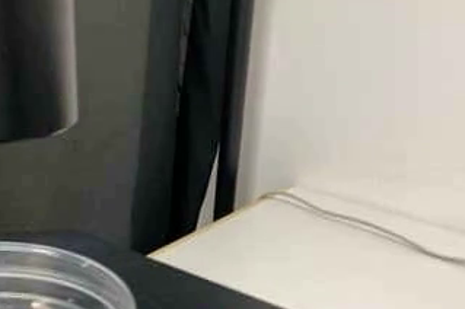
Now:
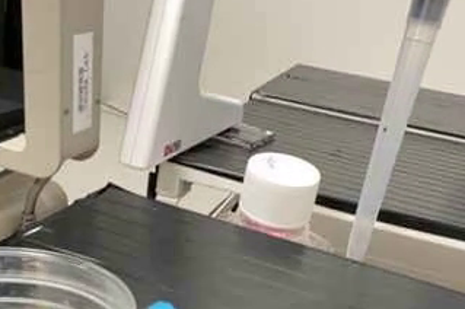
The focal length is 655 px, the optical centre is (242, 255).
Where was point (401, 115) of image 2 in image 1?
out of view
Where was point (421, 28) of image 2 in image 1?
out of view
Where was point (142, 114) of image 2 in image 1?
out of view
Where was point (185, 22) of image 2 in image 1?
out of view
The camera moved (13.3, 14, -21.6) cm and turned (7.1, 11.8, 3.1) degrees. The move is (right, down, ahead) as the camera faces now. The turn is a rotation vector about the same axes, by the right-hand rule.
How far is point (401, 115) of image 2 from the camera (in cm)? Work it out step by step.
In image 1: out of view, so can't triangulate
Estimated depth ≈ 34.5 cm
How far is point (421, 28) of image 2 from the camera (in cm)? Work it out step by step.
In image 1: out of view, so can't triangulate
Estimated depth ≈ 33.0 cm
